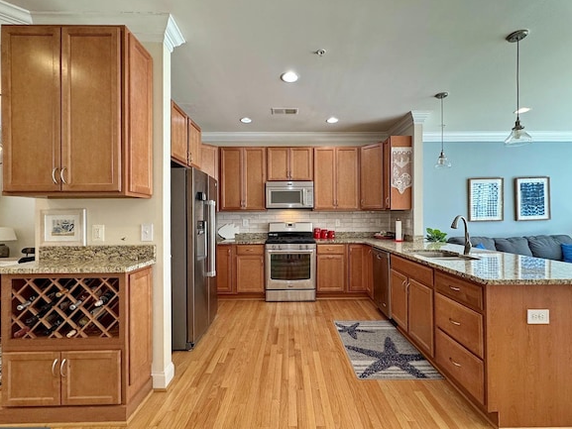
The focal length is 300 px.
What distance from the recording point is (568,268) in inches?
77.3

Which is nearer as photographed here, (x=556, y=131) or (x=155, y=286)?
(x=155, y=286)

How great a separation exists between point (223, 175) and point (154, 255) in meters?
2.75

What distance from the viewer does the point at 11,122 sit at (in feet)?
5.99

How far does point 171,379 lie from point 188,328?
23.1 inches

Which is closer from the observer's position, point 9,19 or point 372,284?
point 9,19

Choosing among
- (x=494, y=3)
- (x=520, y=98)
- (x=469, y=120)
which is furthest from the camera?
(x=469, y=120)

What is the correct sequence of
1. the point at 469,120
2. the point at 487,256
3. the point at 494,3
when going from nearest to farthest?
the point at 494,3
the point at 487,256
the point at 469,120

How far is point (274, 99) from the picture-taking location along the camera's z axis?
3.55 m

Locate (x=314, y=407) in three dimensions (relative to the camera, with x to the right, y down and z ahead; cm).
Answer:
(19, 124, 191)

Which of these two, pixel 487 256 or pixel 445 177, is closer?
pixel 487 256

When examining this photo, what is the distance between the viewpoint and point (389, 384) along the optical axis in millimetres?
2168

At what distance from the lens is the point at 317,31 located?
224cm

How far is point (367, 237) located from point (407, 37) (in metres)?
3.25

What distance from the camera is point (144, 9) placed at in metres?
2.05

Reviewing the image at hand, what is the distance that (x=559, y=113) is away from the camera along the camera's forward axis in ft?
13.4

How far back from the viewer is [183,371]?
2.39 metres

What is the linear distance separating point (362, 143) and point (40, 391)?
15.6 feet

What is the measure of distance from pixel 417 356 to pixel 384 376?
21.0 inches

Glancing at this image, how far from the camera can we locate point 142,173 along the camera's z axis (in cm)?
201

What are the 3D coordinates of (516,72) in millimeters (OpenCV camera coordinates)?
(2209, -1355, 2816)

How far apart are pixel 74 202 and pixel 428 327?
2869 millimetres

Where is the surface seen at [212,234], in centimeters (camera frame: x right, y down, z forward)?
(-80, 22, 327)
